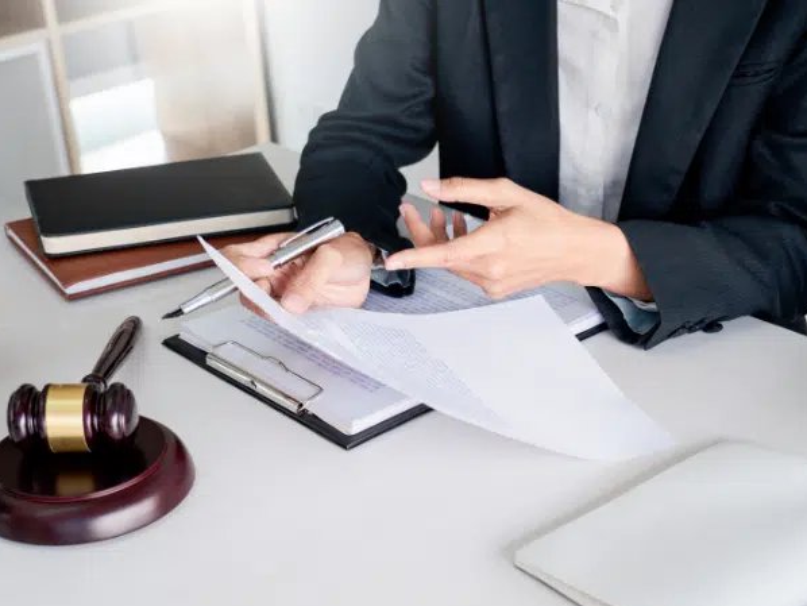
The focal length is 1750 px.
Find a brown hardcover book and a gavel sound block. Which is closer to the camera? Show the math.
Brown hardcover book: at (111, 262), depth ≈ 110.0 cm
Gavel sound block: at (80, 462), depth ≈ 88.3 cm
Compare the depths: 88.3 < 110.0
Answer: gavel sound block
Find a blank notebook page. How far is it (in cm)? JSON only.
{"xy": [728, 545], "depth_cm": 84.2}
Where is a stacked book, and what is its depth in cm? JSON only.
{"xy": [146, 222], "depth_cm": 112.1}
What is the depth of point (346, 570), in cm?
84.7
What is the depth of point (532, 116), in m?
1.186
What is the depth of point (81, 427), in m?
0.868
